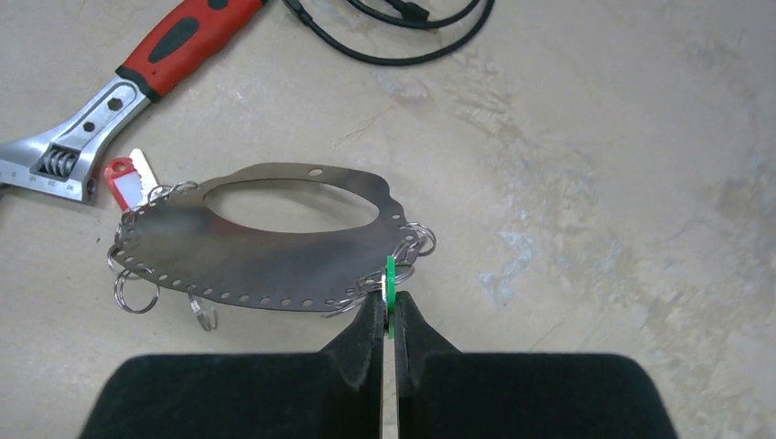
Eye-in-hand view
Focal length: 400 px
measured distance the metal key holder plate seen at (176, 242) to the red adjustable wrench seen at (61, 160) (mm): 98
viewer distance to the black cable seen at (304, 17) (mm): 285
